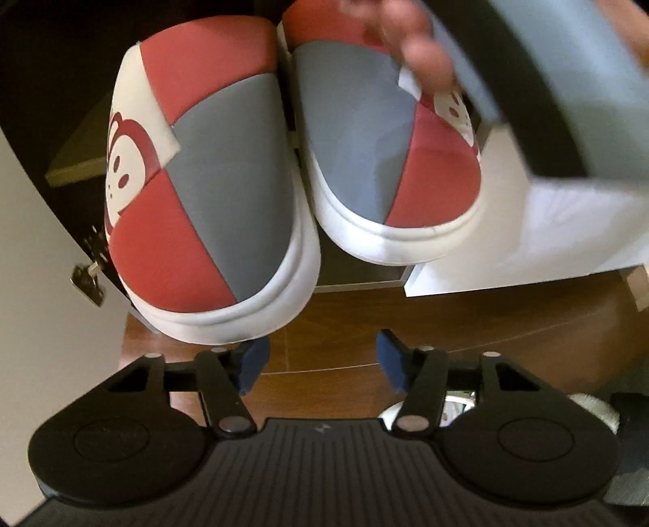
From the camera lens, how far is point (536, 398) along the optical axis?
5.7cm

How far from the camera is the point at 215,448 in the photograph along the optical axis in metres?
0.049

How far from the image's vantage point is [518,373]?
73mm

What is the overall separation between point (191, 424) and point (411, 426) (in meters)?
0.049

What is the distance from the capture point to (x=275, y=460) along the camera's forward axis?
4.8 centimetres

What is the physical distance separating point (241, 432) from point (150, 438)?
0.021 metres

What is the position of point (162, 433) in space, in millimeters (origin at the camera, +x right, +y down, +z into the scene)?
(-35, 36, 49)

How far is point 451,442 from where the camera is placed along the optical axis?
0.050 meters

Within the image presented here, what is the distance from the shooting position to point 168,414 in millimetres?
56

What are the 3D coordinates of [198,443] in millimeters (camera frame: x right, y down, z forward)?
(-26, 36, 49)

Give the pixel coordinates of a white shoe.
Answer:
(458, 410)

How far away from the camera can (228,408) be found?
6.5cm

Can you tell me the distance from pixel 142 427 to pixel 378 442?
5.1 centimetres

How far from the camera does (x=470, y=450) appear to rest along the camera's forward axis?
46mm
